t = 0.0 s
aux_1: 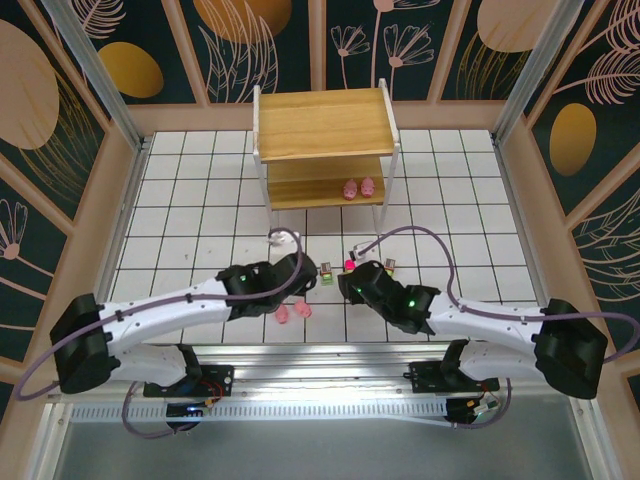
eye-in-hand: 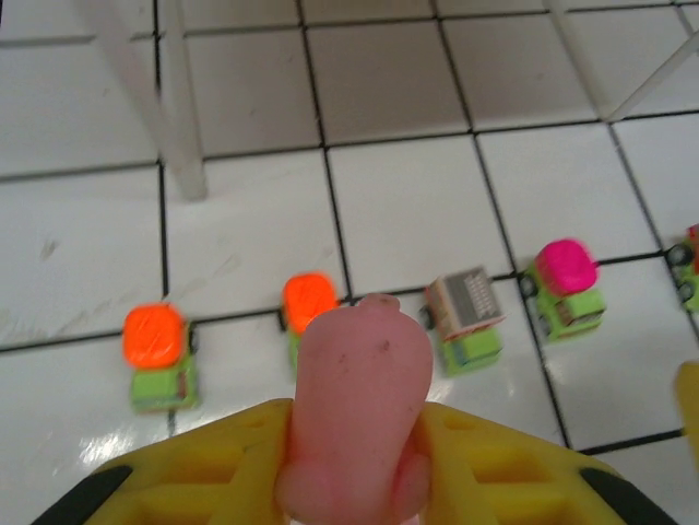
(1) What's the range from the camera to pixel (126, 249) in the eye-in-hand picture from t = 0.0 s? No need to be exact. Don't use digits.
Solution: two hundred forty-one millimetres
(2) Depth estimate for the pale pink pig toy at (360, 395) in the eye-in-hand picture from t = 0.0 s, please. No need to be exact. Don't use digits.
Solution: eighty-one millimetres
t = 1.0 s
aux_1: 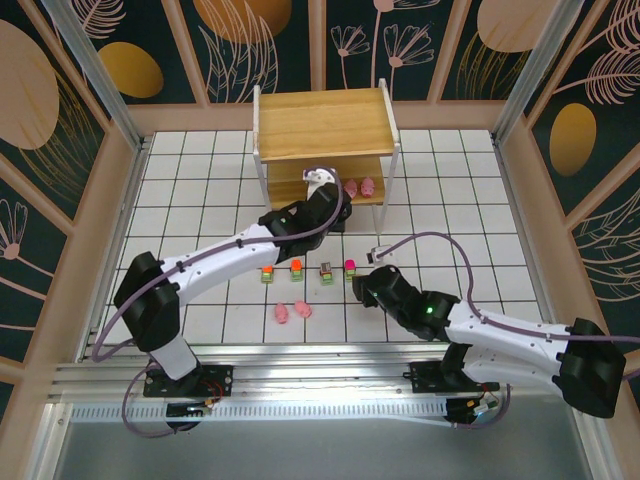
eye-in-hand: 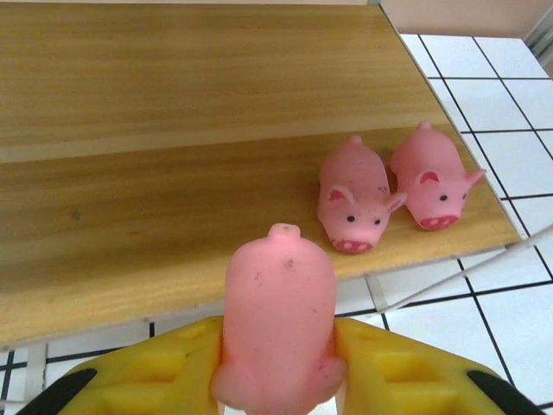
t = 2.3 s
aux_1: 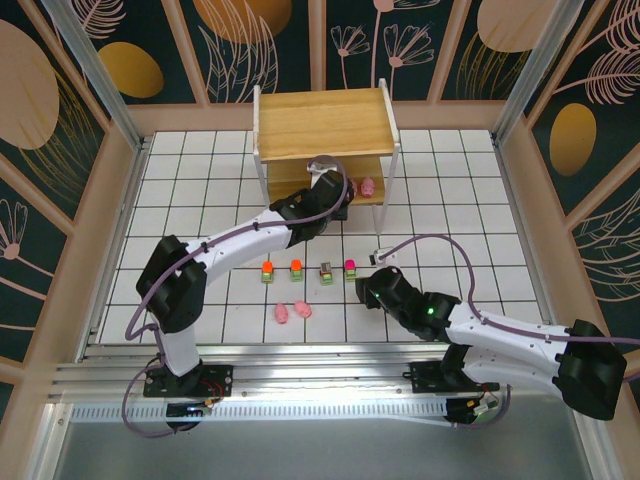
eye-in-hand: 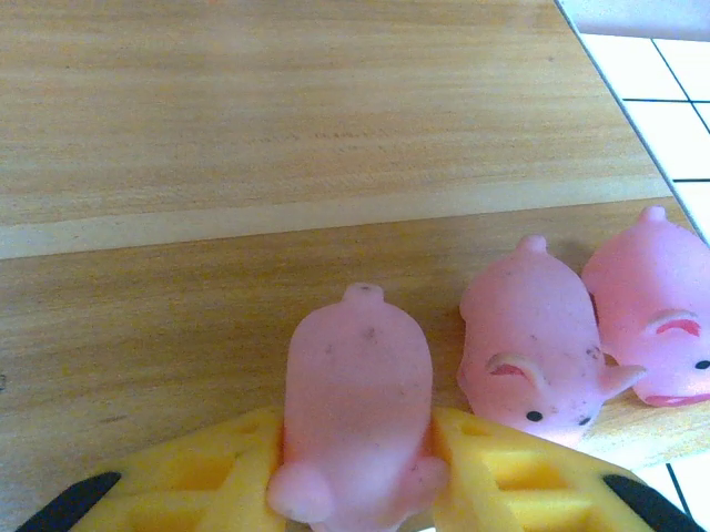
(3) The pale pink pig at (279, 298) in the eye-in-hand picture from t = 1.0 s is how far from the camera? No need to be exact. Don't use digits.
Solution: eighty-one millimetres
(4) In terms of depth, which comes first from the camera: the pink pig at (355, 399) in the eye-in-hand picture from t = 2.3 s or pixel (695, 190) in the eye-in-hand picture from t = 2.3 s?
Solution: the pink pig at (355, 399) in the eye-in-hand picture from t = 2.3 s
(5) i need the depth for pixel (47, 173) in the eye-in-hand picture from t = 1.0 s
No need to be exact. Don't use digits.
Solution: one hundred fifty millimetres
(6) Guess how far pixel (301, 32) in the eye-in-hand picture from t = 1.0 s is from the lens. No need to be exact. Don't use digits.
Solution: two hundred twenty-six millimetres
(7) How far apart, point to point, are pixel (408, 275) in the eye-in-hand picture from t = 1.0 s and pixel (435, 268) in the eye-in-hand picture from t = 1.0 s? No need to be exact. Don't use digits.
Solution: thirty-two millimetres
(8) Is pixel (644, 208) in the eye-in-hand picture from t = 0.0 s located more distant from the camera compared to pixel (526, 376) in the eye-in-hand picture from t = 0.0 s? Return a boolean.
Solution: true
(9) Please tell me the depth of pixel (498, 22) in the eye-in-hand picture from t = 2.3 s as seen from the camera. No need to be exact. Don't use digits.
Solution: one hundred eighty-four millimetres
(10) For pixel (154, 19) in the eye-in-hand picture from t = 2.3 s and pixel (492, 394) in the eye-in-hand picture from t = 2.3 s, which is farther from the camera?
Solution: pixel (154, 19) in the eye-in-hand picture from t = 2.3 s
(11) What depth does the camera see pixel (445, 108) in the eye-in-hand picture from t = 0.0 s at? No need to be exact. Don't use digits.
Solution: two hundred ninety-one millimetres
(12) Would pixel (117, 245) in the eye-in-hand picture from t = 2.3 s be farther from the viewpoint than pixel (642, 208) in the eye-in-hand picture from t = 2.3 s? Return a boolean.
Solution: false
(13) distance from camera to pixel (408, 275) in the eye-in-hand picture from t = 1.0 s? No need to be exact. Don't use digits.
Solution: three hundred thirty-two millimetres
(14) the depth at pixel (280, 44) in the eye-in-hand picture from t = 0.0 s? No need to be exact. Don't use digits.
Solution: two hundred ninety-seven millimetres
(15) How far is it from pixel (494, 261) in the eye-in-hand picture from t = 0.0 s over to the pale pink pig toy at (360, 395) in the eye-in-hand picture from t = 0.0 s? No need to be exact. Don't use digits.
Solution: one hundred ninety-seven millimetres
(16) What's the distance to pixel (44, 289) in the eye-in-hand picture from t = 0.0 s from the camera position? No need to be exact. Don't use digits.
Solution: two hundred thirty millimetres
